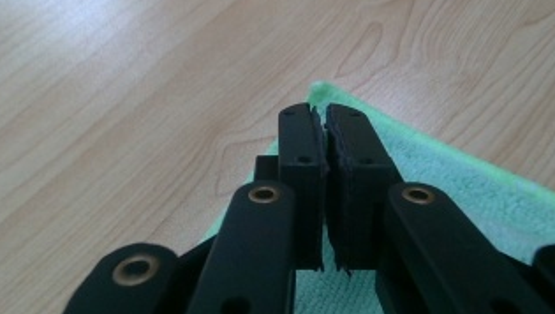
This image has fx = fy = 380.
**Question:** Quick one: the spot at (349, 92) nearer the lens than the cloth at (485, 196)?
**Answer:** No

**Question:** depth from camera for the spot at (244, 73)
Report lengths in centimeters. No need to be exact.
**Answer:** 16 centimeters

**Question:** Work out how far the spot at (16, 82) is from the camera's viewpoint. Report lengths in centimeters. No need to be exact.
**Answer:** 17 centimeters

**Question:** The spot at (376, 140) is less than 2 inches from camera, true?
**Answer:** No

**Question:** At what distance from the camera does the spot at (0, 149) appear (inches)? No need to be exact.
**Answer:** 6 inches

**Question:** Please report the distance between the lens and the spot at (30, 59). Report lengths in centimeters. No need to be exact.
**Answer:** 17 centimeters

